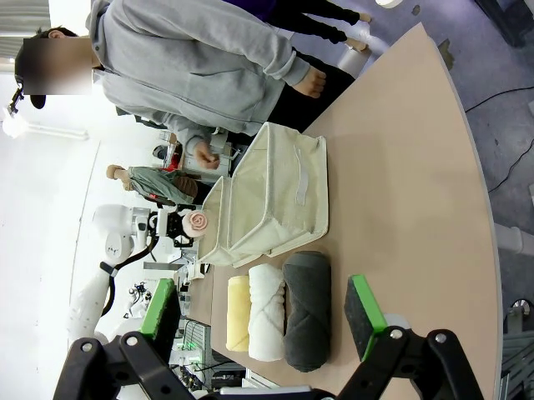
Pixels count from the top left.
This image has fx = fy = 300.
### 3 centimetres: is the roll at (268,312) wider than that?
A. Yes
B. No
A

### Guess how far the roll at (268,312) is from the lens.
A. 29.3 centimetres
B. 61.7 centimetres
B

